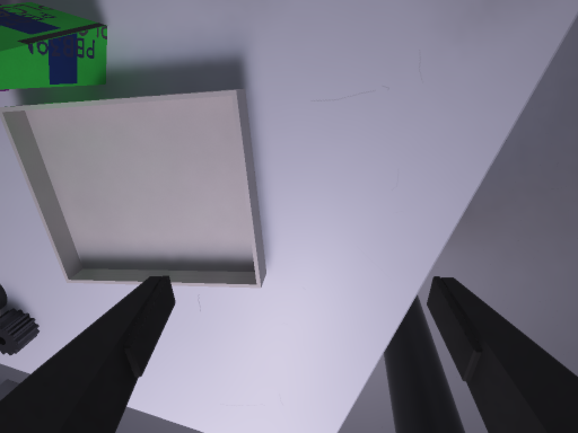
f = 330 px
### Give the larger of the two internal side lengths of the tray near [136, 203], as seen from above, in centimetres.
14.8

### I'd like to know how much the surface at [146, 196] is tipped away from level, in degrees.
0

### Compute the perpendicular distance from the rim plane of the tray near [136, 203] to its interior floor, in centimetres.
1.6

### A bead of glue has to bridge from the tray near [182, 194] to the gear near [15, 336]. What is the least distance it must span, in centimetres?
8.8

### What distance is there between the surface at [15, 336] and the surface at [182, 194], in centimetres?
20.9

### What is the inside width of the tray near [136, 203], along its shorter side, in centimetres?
12.3

